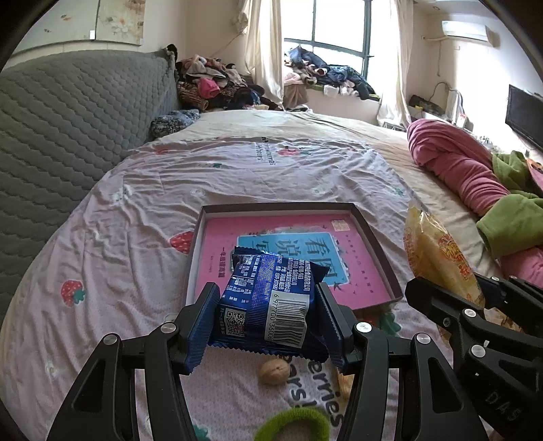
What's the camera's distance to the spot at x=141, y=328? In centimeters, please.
22.3 centimeters
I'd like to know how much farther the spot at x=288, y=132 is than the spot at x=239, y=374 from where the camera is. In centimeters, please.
68.6 centimeters
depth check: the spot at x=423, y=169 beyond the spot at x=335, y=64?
no
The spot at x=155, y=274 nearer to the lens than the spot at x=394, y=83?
yes
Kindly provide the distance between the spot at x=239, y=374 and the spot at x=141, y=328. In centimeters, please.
14.3 centimeters
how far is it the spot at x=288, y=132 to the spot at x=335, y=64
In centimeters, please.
262.0 centimeters
